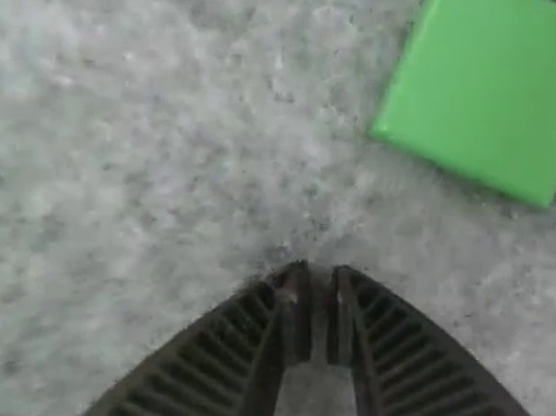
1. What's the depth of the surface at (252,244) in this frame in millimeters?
about 120mm
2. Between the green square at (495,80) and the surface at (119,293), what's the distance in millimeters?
about 78mm
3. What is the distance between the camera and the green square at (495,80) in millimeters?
about 110mm
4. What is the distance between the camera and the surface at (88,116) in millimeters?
about 111mm
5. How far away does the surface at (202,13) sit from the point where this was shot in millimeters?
about 111mm
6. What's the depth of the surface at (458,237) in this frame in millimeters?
about 125mm
